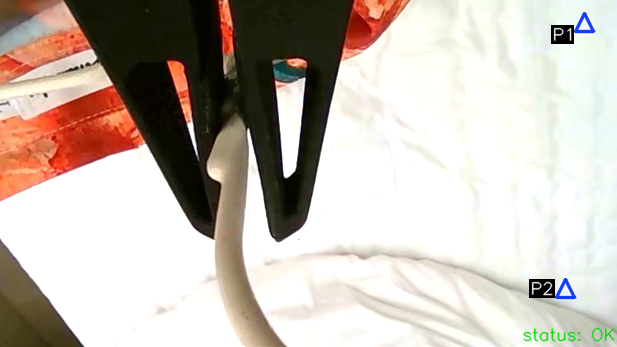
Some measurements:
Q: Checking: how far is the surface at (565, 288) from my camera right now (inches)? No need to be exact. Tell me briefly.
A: The range from the camera to the surface at (565, 288) is 41 inches.
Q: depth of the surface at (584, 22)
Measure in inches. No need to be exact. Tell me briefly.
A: In camera coordinates, the surface at (584, 22) has a depth of 29 inches.
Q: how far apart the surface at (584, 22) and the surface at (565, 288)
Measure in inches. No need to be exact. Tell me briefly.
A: The surface at (584, 22) and the surface at (565, 288) sit about 21 inches from each other.
